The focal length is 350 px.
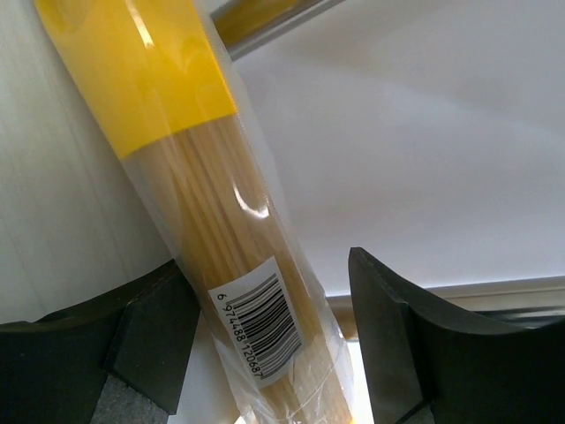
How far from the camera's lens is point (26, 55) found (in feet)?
0.366

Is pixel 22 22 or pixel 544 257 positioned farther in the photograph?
pixel 544 257

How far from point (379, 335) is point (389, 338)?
0.010 metres

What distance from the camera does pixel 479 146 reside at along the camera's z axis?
17.3cm

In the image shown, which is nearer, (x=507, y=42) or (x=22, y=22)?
(x=22, y=22)

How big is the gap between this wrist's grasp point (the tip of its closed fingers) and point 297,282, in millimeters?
30

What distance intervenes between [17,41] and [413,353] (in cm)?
14.6

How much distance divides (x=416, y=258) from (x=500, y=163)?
70mm

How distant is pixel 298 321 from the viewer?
0.121 m

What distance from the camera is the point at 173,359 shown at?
0.108m

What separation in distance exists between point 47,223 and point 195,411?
3.57 inches

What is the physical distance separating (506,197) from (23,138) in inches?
8.20

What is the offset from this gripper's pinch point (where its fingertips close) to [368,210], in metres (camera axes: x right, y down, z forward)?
(0.053, -0.018, 0.061)

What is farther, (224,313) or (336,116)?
(336,116)

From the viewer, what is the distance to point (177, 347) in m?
0.112

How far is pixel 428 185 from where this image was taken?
0.625 ft

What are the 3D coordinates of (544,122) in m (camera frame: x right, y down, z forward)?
(0.117, -0.040, 0.158)

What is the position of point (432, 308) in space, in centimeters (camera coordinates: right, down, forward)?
(3.3, 2.3, 8.1)

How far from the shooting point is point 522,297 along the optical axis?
0.146 m

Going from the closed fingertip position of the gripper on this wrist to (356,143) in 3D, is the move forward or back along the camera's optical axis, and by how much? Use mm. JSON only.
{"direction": "forward", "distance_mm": 50}

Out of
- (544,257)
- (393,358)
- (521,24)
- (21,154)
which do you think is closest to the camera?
(393,358)

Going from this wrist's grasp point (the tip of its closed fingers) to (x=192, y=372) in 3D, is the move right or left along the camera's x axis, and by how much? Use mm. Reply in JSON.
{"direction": "left", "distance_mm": 34}

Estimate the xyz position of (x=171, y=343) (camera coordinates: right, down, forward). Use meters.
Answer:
(-0.037, 0.041, 0.107)

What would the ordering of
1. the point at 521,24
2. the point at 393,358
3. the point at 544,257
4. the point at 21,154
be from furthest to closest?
the point at 544,257
the point at 521,24
the point at 21,154
the point at 393,358

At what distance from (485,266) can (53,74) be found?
0.220 meters

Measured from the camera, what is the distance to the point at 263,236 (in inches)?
4.45

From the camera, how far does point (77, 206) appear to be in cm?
11.6
